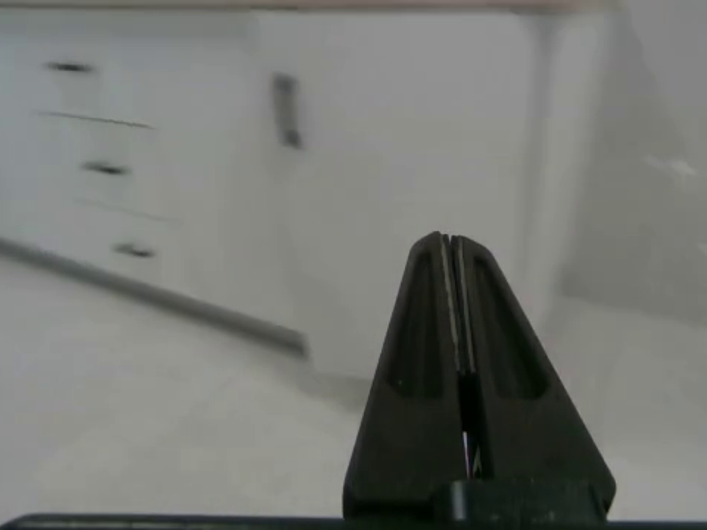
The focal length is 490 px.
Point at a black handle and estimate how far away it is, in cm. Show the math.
Location: (283, 81)
Edge pixels: (283, 74), (290, 146)
Size in pixels = sqrt((290 - 283)^2 + (146 - 74)^2) = 72 px
True size: about 11.8 cm
Distance = focal length * true size / size in pixels = 490 * 11.8 / 72 = 80.3 cm
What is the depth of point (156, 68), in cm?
88.7
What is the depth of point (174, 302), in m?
1.364
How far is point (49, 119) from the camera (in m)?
1.107
